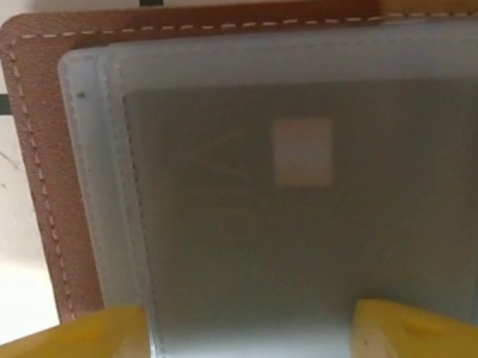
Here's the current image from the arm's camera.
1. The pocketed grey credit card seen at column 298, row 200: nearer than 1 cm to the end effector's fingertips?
No
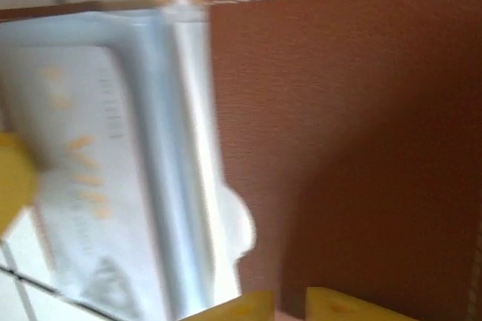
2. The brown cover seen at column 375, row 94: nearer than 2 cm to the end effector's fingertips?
No
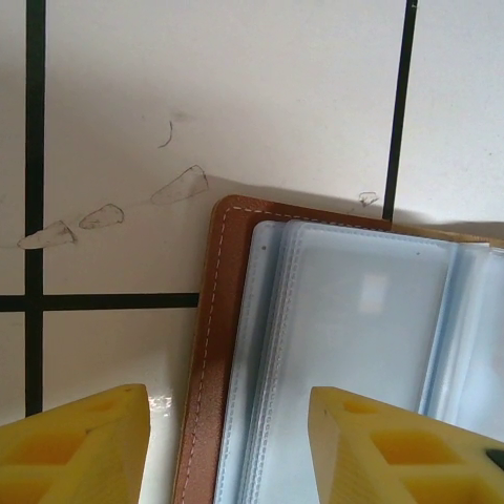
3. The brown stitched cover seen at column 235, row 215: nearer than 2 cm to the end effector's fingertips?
No
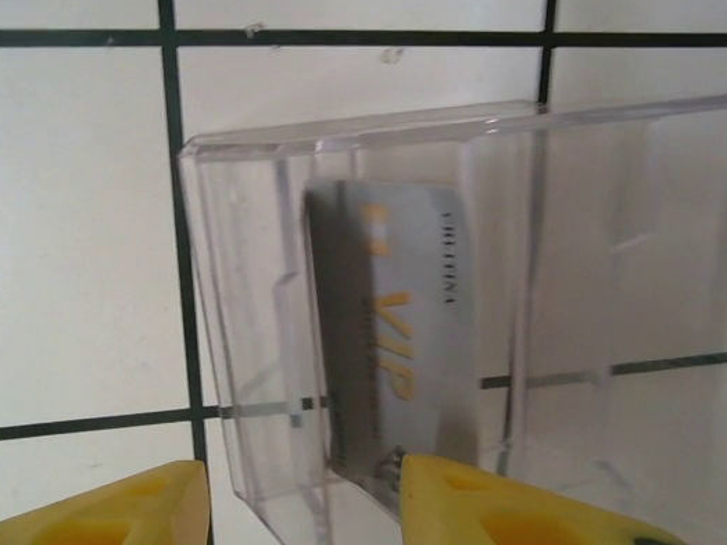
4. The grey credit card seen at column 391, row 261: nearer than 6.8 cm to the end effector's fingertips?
Yes
